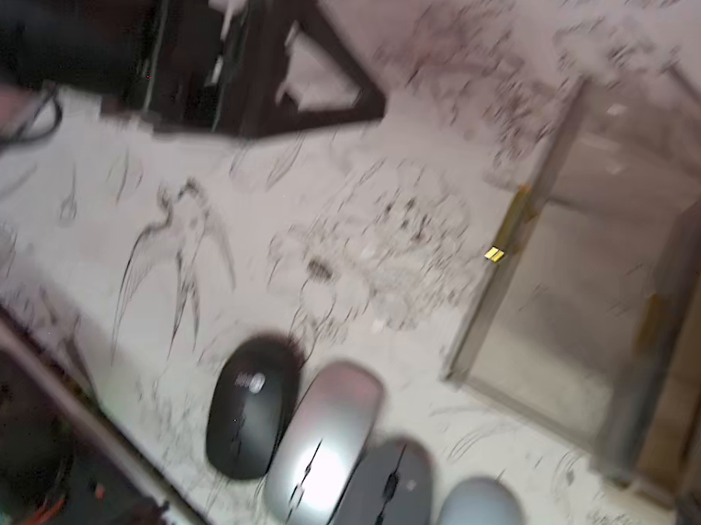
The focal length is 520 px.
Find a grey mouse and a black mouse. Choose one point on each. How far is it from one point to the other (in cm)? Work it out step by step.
Grey mouse: at (331, 423), depth ≈ 38.2 cm
Black mouse: at (382, 520), depth ≈ 35.4 cm
Offset in the image plane ≈ 6.5 cm
Depth offset = 38.2 − 35.4 = 2.8 cm
Straight-line distance = √(offset in the image plane² + depth offset²) = √(6.5² + 2.8²) = 7.1 cm
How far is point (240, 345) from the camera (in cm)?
42.8
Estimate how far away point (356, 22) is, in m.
0.513
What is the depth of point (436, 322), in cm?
42.0
